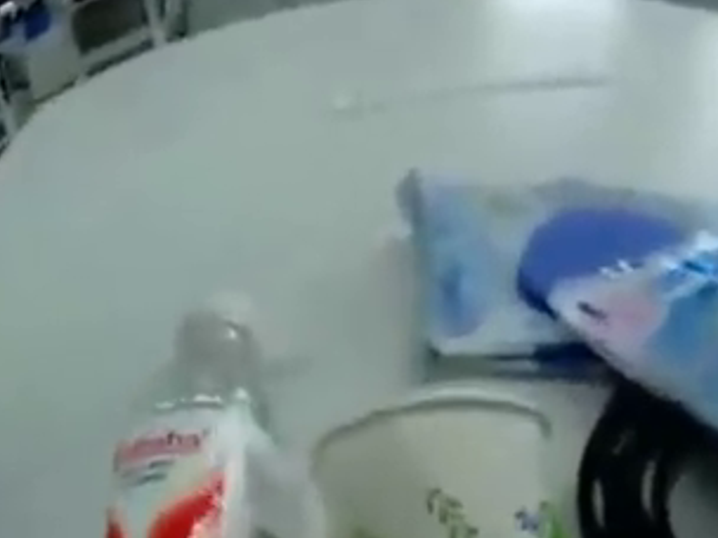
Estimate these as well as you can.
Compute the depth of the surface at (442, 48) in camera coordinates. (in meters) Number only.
0.535
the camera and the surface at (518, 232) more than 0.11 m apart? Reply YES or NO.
YES
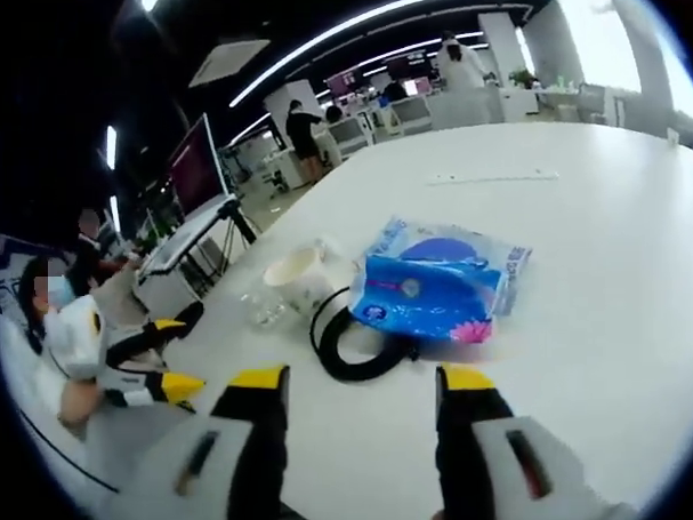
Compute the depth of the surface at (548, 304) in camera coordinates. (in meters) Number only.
0.173
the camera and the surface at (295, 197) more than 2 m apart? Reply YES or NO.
YES
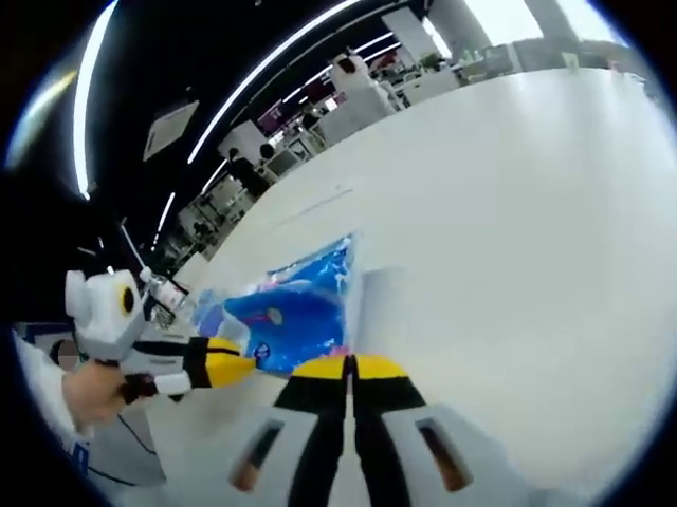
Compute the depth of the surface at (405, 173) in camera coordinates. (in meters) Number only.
0.290
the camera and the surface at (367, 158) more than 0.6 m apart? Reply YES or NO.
NO
